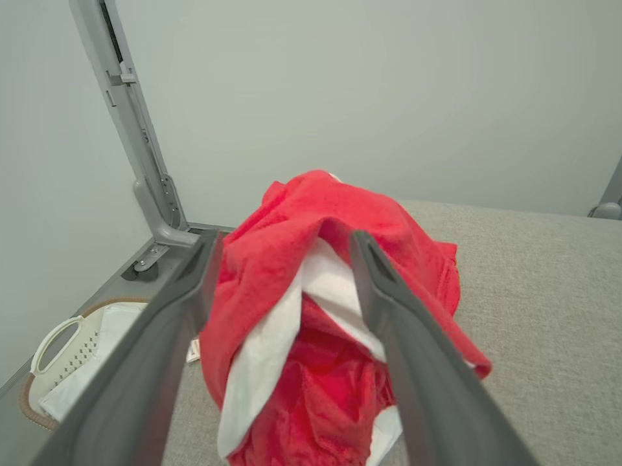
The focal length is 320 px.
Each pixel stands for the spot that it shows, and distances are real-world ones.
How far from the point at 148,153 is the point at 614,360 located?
911mm

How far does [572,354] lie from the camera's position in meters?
0.229

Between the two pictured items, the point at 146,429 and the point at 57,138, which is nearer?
the point at 146,429

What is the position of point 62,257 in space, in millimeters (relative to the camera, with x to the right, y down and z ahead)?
(-541, 56, 629)

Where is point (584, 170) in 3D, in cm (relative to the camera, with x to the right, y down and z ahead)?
(47.7, -11.0, 58.2)

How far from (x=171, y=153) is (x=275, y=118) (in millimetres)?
328

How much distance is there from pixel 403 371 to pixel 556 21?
62.7cm

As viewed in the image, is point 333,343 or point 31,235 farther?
point 31,235

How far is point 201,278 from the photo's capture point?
8.1 cm

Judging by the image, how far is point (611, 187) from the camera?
0.588 meters

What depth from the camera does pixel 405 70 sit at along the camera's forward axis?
0.559m

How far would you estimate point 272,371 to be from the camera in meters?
0.129

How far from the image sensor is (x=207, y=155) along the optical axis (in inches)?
30.51

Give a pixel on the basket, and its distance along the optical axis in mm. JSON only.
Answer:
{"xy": [68, 349], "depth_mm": 533}

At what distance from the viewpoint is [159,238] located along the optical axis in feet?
2.965

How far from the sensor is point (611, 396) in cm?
20.5

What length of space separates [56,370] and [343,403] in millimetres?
607

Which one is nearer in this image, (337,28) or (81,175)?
(337,28)

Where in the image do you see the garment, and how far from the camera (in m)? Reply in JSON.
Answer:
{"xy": [276, 271], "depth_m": 0.130}
